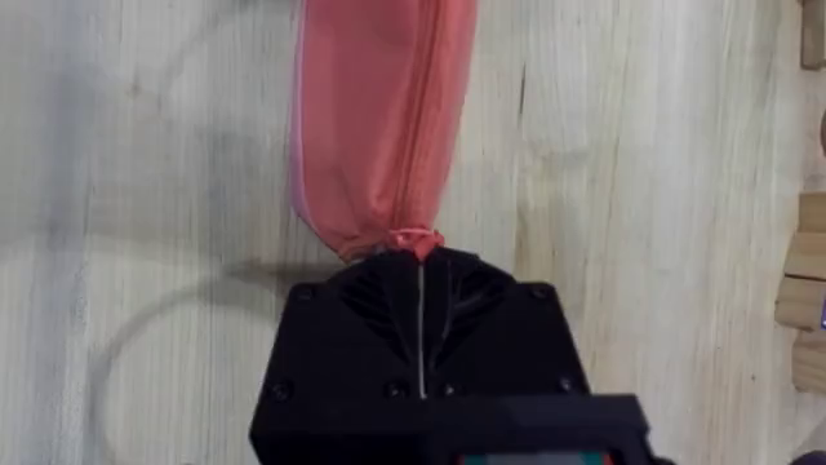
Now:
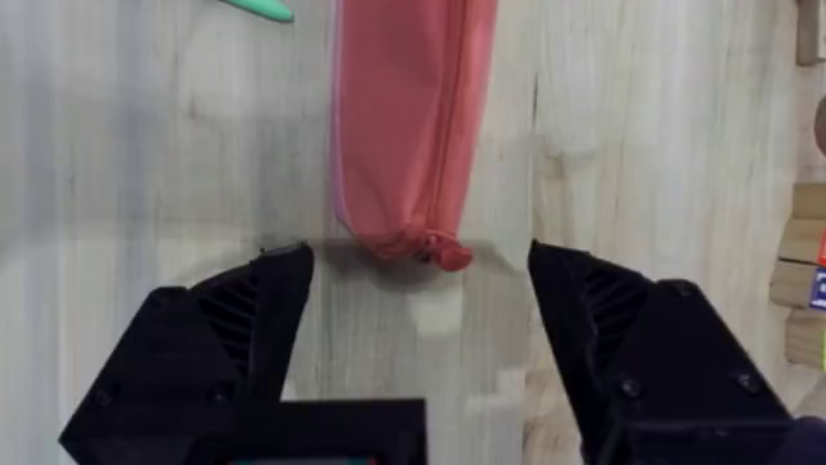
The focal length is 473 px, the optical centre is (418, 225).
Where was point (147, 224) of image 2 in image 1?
[77, 213]
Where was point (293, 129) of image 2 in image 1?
[251, 113]
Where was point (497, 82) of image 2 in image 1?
[481, 71]
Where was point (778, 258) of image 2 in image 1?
[785, 274]
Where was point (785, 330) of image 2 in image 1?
[792, 353]
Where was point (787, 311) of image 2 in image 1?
[795, 333]
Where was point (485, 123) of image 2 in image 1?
[467, 115]
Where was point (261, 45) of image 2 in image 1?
[218, 19]
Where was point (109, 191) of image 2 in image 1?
[33, 175]
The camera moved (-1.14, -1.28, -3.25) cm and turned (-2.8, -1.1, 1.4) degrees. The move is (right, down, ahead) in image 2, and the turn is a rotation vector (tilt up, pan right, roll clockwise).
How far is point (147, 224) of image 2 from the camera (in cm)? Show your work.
Match in image 1: (77, 213)
Lens distortion: small
Without the rotation = (77, 213) rotated by (2.8, 1.1, -1.4) degrees = (89, 198)
Shift in x = 89 - 147 = -58 px
Pixels from centre = 89 - 418 = -329 px
Depth = (focal length * move right - pixels from centre * move ahead) / shift = (473 * (-1.14) - (-329) * (-3.25)) / (-58) = (-539.22 - 1069.25) / (-58) = -1608.47 / (-58) = 27.7 cm
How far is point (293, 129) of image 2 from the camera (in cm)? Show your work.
Match in image 1: (251, 113)
Lens distortion: small
Without the rotation = (251, 113) rotated by (2.8, 1.1, -1.4) degrees = (256, 93)
Shift in x = 256 - 293 = -37 px
Pixels from centre = 256 - 418 = -162 px
Depth = (focal length * move right - pixels from centre * move ahead) / shift = (473 * (-1.14) - (-162) * (-3.25)) / (-37) = (-539.22 - 526.5) / (-37) = -1065.72 / (-37) = 28.8 cm
